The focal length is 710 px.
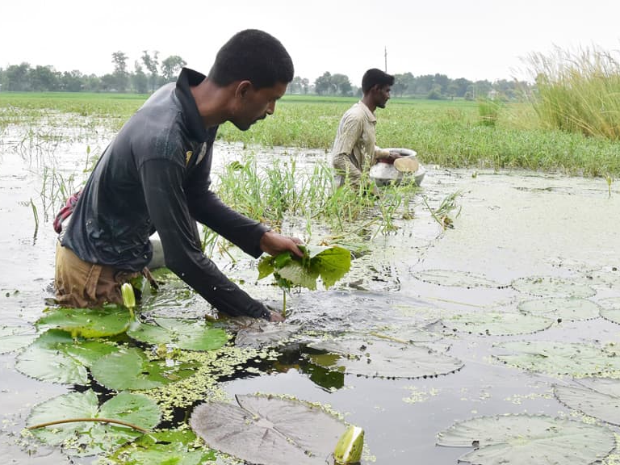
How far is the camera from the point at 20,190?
669 centimetres

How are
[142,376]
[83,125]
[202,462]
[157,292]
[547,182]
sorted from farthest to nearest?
[83,125], [547,182], [157,292], [142,376], [202,462]

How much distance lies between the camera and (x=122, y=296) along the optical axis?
3043mm

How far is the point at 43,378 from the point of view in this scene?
237cm

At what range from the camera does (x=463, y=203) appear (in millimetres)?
6370

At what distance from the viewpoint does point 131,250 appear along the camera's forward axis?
2.97 metres

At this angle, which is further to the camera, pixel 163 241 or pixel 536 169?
pixel 536 169

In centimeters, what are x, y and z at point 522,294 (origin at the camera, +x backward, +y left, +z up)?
(-365, -108, -31)

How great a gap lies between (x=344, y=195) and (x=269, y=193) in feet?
1.89

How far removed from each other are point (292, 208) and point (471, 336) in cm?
284

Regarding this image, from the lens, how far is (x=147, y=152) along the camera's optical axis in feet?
7.96

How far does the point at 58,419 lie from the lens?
2.05 m

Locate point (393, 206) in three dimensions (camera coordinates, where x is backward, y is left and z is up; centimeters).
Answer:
(-526, -62, 19)

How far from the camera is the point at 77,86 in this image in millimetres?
69554

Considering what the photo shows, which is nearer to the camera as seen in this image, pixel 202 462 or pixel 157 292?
pixel 202 462

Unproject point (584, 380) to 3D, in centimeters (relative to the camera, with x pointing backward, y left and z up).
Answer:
(-254, -97, -52)

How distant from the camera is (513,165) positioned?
29.2ft

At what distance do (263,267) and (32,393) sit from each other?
109 cm

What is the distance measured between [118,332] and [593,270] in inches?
110

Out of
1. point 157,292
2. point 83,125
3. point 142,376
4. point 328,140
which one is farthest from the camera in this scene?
point 83,125

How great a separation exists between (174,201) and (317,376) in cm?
81

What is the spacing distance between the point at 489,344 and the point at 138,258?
1.52 m

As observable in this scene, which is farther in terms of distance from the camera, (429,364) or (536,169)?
(536,169)
